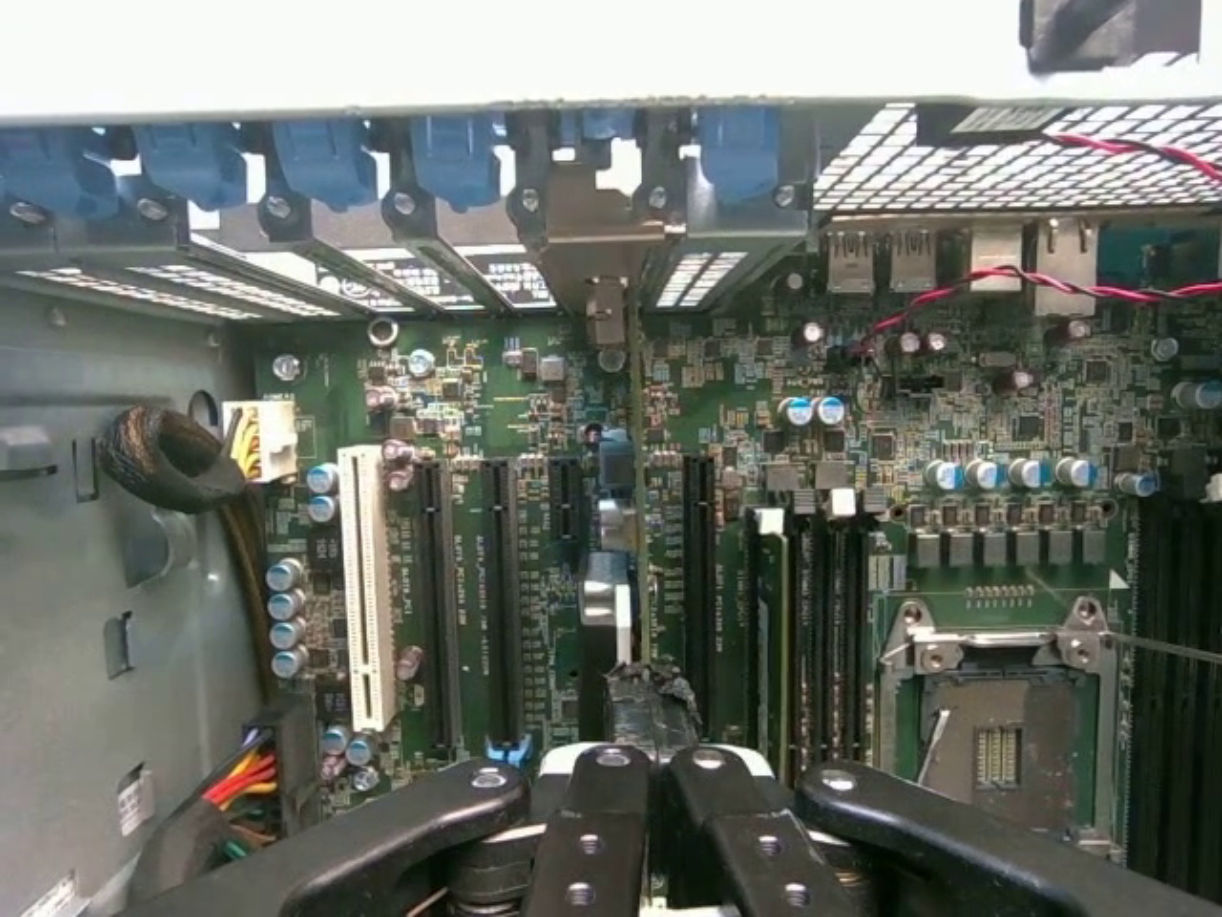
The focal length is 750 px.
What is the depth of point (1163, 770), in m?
0.240
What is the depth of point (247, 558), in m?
0.228
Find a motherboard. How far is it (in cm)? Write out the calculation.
Pixel: (867, 524)
Edges: (267, 521), (1134, 572)
Size in pixels = √((1134 − 267)² + (572 − 521)²) = 868 px
Real size ≈ 27.4 cm
Depth = focal length × real size / size in pixels = 750 × 27.4 / 868 = 23.7 cm
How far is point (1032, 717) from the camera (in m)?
0.239
